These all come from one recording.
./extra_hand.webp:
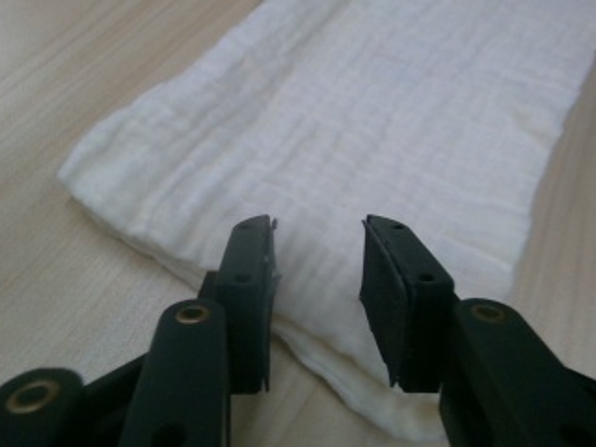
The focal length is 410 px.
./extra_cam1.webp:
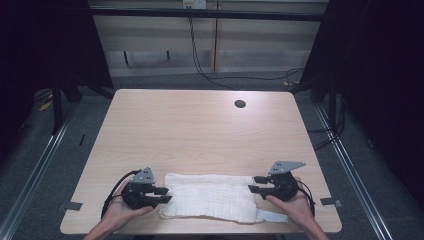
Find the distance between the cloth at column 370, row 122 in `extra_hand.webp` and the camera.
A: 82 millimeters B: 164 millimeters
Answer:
B
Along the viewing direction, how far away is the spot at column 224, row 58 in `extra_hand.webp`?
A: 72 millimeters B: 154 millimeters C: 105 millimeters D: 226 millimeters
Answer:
B
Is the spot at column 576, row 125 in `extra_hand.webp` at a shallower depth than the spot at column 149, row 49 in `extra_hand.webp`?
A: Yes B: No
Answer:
B
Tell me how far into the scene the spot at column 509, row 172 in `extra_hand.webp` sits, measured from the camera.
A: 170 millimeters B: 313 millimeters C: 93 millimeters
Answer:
A
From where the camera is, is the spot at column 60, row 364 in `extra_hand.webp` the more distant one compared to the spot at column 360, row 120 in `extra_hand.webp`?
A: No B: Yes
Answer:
A
